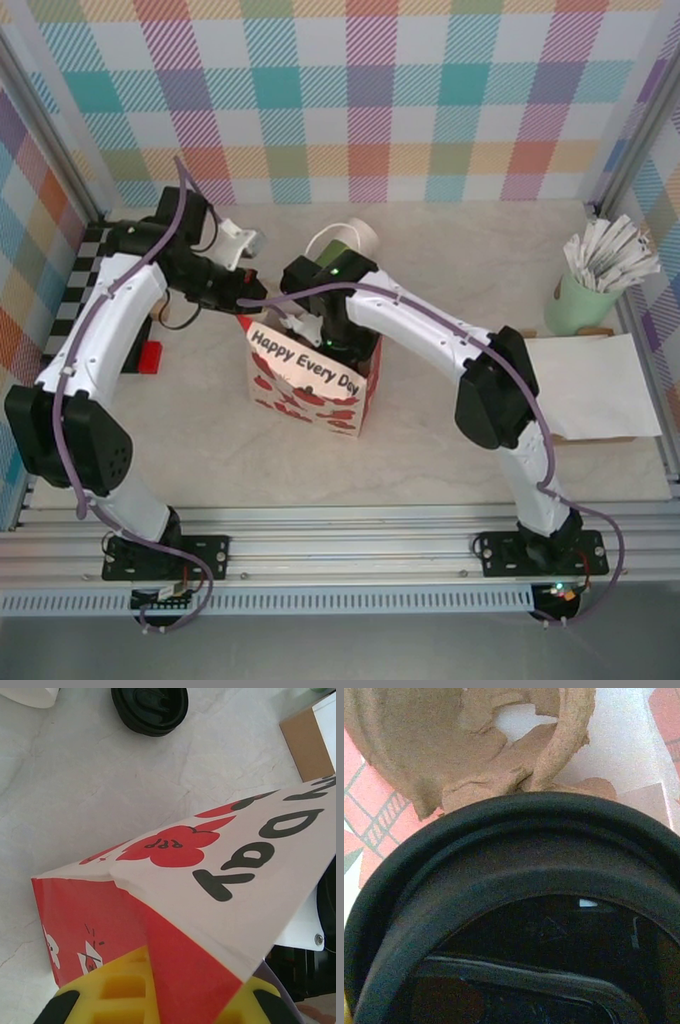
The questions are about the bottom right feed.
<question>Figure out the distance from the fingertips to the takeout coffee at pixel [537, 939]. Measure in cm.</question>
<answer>3.3 cm.</answer>
